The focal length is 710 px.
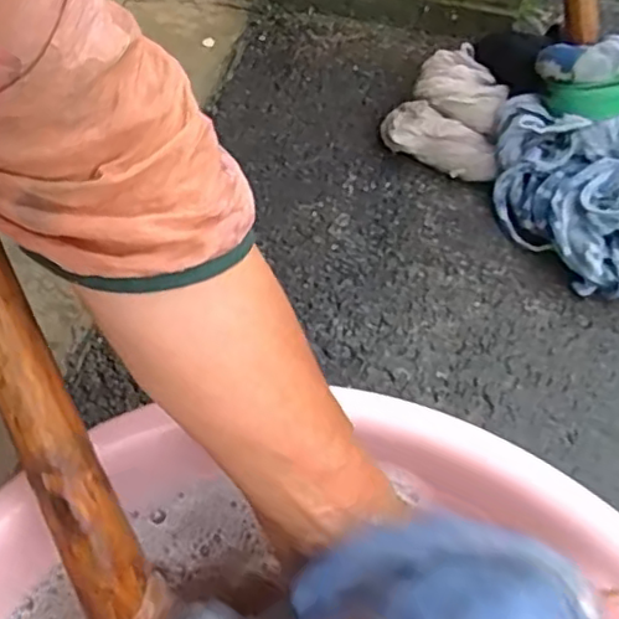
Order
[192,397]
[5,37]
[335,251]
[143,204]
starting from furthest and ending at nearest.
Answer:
[335,251] → [192,397] → [143,204] → [5,37]

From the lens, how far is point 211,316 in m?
0.29

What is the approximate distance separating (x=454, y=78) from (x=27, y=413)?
60.7 cm

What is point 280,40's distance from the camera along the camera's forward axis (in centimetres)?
90.3

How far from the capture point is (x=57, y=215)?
26.2 cm

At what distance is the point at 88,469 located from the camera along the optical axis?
33.4 cm

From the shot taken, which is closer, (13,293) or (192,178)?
(192,178)

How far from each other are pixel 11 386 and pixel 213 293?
110 mm

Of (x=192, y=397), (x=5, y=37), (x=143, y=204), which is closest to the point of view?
(x=5, y=37)

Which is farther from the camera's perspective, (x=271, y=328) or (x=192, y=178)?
(x=271, y=328)

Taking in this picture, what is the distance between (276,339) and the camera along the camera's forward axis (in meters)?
0.31

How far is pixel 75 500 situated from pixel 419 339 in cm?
38.7

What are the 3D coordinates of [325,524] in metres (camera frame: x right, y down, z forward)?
(0.003, 0.095, 0.346)

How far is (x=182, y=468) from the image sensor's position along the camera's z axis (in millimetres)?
433

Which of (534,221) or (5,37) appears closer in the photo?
(5,37)

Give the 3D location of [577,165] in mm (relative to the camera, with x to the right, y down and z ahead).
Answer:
(247, -142, 717)

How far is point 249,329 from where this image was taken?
0.990 ft

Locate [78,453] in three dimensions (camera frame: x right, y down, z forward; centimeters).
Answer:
(-11.0, 6.7, 33.2)

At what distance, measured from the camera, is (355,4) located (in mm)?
935

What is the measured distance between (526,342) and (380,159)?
251mm

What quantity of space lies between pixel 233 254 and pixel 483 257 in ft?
1.54

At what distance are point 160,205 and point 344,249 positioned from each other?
43.6 centimetres

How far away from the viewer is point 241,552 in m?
0.43
